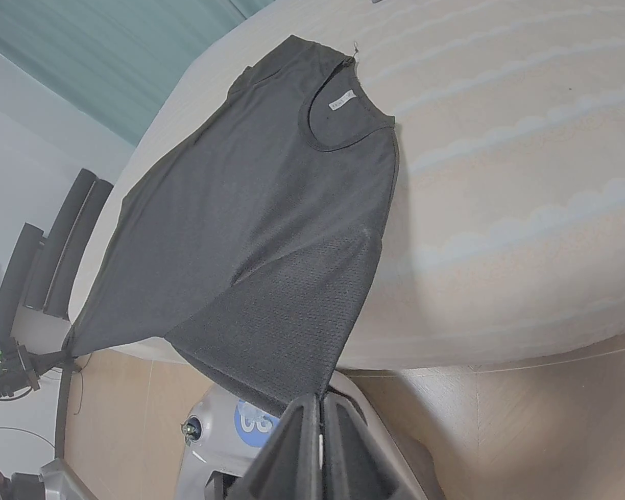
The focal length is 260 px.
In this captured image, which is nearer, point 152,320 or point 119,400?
point 152,320

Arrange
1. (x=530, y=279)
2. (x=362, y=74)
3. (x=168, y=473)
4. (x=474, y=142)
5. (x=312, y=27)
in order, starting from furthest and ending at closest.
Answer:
(x=168, y=473) → (x=312, y=27) → (x=362, y=74) → (x=474, y=142) → (x=530, y=279)

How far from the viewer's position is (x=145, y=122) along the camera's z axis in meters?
2.01

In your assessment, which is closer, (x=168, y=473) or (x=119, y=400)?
(x=168, y=473)

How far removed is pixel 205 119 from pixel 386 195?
1.621ft

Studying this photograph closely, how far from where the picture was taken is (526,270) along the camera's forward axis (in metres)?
0.13

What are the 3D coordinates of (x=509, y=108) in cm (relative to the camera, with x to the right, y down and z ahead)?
(15.9, -11.7, 16.9)

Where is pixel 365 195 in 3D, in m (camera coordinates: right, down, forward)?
(0.039, -0.041, 0.192)

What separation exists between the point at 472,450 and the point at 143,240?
2.298 feet

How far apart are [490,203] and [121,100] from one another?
2664mm

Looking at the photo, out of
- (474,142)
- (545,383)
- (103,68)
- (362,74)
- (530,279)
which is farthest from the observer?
(103,68)

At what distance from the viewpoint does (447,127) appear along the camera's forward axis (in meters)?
0.19

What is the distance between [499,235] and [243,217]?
0.22 meters

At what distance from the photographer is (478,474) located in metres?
0.33

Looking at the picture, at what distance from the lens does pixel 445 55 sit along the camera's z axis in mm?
229

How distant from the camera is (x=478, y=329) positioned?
16.5cm

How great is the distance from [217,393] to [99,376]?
1615 mm

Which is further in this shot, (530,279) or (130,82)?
(130,82)

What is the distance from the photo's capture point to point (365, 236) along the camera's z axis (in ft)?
0.53

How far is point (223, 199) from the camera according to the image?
0.30m

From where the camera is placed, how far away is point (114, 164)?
2.02 meters

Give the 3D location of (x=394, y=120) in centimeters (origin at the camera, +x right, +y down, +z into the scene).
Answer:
(7.5, -11.9, 22.4)

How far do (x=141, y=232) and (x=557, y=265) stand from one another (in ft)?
1.81
